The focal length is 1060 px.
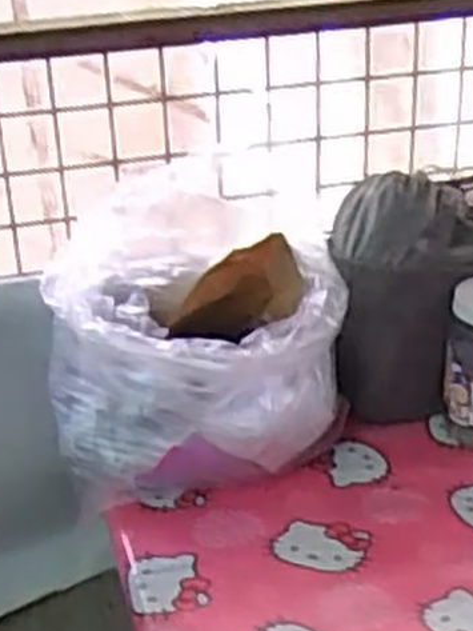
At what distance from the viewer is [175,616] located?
85.1 centimetres

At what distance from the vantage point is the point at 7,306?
1087 millimetres

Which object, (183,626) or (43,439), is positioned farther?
(43,439)

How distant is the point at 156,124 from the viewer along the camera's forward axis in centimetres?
155.3

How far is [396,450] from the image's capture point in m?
1.072

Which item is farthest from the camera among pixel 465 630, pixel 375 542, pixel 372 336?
pixel 372 336

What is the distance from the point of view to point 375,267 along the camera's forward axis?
106.2cm

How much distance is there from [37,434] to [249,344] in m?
0.283

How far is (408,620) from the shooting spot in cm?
85.3

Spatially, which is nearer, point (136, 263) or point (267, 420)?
point (267, 420)

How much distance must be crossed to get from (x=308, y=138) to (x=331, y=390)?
11.45 inches

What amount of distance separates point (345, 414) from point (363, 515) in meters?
0.161

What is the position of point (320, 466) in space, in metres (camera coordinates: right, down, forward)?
(0.084, 0.150, 1.051)

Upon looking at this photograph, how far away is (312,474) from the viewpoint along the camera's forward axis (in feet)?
3.403

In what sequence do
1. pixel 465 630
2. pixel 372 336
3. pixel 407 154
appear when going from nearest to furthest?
pixel 465 630
pixel 372 336
pixel 407 154

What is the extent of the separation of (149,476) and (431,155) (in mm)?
487

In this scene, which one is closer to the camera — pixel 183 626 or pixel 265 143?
pixel 183 626

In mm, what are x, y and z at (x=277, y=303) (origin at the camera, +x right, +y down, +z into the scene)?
(43, -12, 1116)

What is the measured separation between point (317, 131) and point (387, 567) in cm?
48.5

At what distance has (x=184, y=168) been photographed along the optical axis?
1109 millimetres

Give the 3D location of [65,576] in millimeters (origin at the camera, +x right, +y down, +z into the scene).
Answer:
(-192, 292, 1172)

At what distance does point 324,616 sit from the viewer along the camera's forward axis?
2.841ft

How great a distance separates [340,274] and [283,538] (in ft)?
0.893
